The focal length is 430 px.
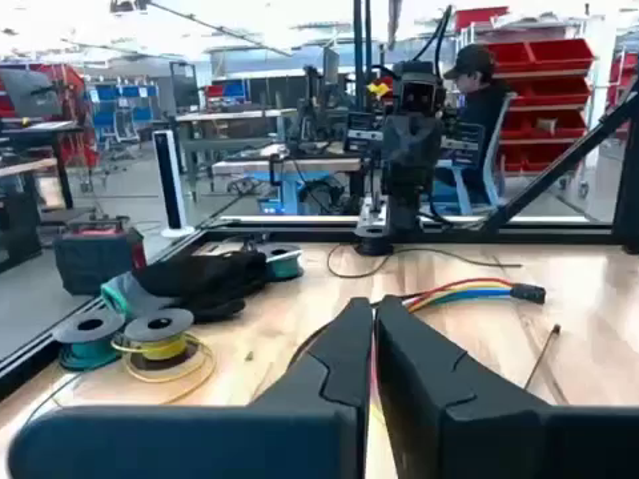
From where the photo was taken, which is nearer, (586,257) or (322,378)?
(322,378)

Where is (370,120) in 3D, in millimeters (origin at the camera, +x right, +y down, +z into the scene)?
(70, -161, 583)

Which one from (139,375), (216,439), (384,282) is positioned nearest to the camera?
(216,439)

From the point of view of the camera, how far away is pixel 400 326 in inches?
3.42

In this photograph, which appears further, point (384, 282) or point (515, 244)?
point (515, 244)

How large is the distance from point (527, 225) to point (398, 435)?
0.758 m

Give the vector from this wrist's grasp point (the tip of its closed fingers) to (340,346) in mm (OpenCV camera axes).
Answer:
(-10, -1, -32)

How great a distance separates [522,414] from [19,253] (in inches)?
180.47

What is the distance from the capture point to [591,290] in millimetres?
541

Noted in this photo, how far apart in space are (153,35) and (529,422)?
525.2 cm

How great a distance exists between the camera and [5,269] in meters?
3.712

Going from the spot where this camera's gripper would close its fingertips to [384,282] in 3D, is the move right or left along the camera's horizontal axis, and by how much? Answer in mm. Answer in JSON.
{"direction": "right", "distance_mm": 78}

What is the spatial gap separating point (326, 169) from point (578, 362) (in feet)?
7.256

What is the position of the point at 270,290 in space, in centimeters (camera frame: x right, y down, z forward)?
(-6.7, 7.2, 60.4)

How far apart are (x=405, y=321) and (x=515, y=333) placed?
0.424 metres

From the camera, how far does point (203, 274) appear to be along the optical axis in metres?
0.581

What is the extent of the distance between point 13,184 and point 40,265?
2.608 feet

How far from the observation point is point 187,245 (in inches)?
30.68

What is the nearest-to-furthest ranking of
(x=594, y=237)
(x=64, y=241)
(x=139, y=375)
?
(x=139, y=375), (x=594, y=237), (x=64, y=241)

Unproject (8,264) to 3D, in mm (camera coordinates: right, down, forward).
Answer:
(-2642, 210, 3711)

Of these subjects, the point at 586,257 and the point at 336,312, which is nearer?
the point at 336,312

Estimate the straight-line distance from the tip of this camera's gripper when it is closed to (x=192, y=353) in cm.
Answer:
39.4

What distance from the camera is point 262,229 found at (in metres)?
0.842

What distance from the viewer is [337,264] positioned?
68.3cm

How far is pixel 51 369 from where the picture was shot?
1.475 ft

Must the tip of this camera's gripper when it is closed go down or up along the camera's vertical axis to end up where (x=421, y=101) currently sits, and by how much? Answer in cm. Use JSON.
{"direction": "up", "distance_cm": 20.5}

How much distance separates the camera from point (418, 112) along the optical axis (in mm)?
550
